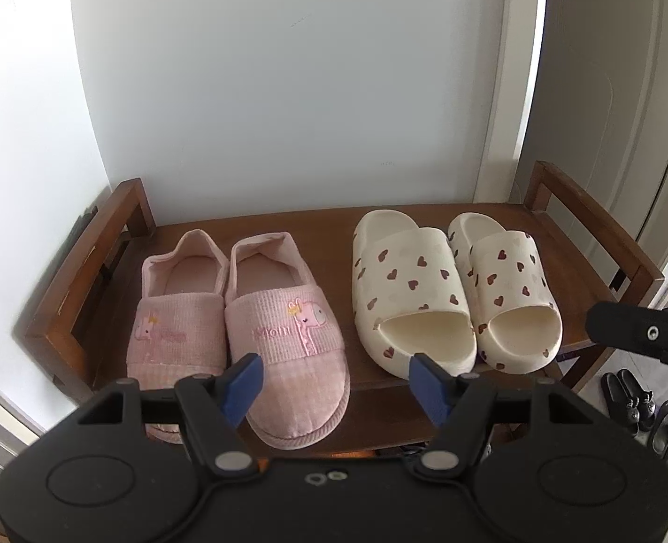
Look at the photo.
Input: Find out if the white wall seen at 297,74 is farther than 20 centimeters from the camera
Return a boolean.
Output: True
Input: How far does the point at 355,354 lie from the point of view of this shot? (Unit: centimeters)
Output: 32.2
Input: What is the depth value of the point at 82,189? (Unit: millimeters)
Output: 371
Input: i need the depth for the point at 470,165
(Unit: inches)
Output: 20.3
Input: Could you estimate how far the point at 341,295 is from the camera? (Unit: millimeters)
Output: 378
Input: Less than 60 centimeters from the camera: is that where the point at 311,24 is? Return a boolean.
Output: True
